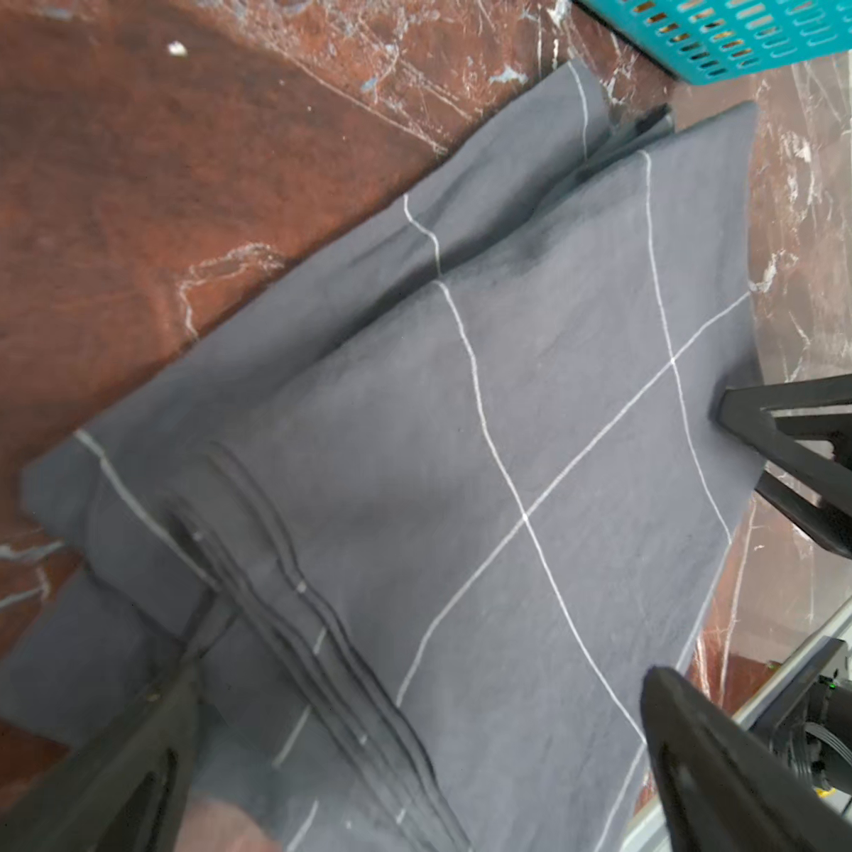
(1) How far to go forward till I'm level with the grey cloth at (421, 492)?
[A] 0.09 m
[B] 0.05 m
Solution: B
(2) Measure the sideways offset of the teal basket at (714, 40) from the jaws.
[A] 0.13 m to the right
[B] 0.13 m to the left
Solution: A
(3) How far must you still advance to be level with the teal basket?
[A] 0.13 m
[B] 0.44 m
[C] 0.29 m
[D] 0.19 m
Solution: D
(4) Determine the vertical component, in the gripper camera image, of the teal basket's offset from the gripper's pointing line.
[A] 0.13 m up
[B] 0.13 m down
Solution: A
